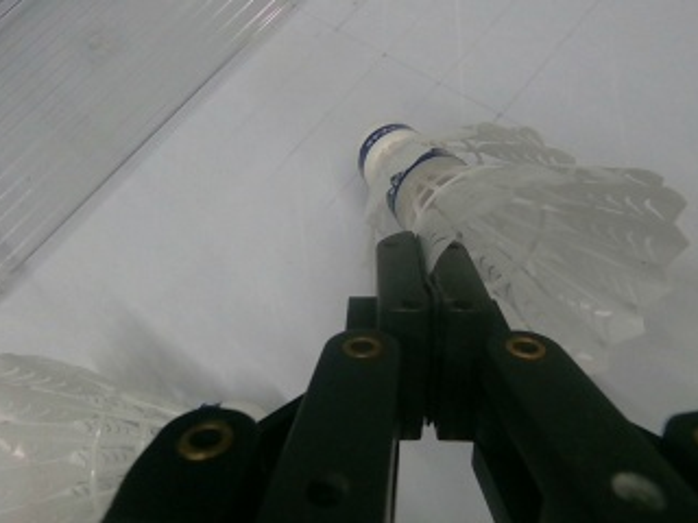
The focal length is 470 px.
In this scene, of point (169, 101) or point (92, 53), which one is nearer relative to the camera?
point (169, 101)

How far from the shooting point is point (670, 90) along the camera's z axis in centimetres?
16.9

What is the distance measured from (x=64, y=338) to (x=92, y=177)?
0.244 feet

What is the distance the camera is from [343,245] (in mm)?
179

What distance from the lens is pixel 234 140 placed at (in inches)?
8.29

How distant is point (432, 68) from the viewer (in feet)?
0.653

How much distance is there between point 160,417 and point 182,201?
0.326 ft

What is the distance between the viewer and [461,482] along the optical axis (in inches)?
5.53

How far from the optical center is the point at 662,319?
0.466 feet

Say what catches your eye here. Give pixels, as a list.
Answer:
- clear plastic bin [49,120]

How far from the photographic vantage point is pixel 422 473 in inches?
5.67

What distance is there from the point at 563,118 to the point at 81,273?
205 millimetres

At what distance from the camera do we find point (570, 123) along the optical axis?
17.4 cm

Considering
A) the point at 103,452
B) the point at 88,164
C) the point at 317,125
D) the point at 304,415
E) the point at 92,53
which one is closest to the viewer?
the point at 304,415

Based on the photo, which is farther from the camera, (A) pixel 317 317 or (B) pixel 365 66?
(B) pixel 365 66

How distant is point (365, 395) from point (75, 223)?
0.198 metres

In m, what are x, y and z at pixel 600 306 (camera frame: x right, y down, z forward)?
(0.069, 0.012, 0.125)

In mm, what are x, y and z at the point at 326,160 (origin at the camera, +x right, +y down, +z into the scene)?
(-9, -42, 195)
